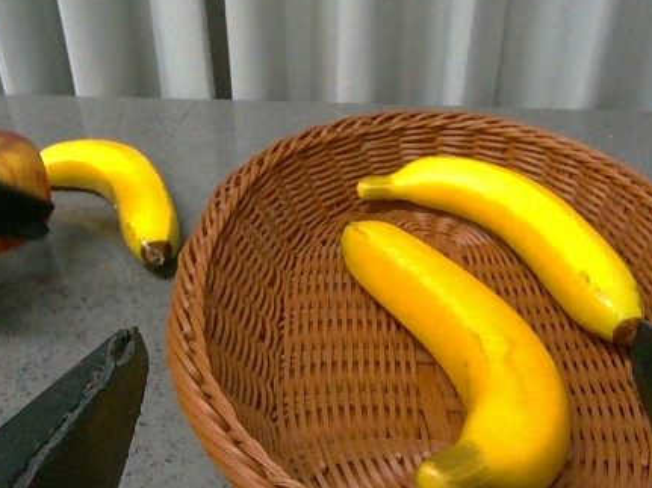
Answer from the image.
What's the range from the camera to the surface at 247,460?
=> Roughly 7.2 in.
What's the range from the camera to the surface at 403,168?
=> Roughly 16.3 in.
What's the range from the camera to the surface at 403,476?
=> Roughly 9.6 in.
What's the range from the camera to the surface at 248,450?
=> Roughly 7.3 in.
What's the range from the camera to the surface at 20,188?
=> Roughly 12.8 in.
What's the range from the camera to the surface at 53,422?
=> Roughly 3.1 in.
